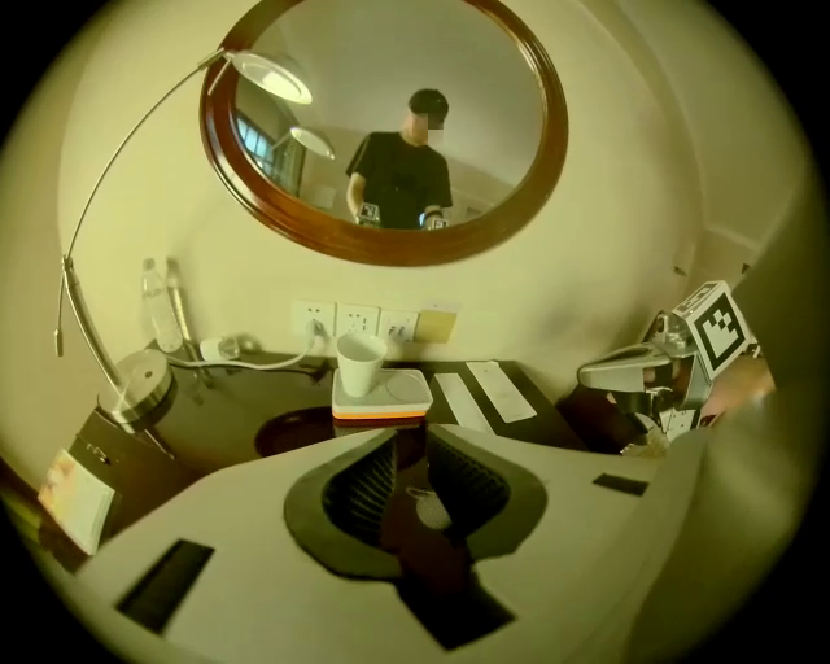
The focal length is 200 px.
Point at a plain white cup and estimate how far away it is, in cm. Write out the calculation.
Position in the image: (361, 352)
Edges: (362, 333), (362, 396)
Apparent span = 396 - 333 = 63 px
Actual span: about 10.9 cm
Distance = focal length * actual span / apparent span = 200 * 10.9 / 63 = 34.6 cm
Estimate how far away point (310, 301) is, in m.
0.386
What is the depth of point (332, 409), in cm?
31.0
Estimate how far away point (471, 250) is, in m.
0.388
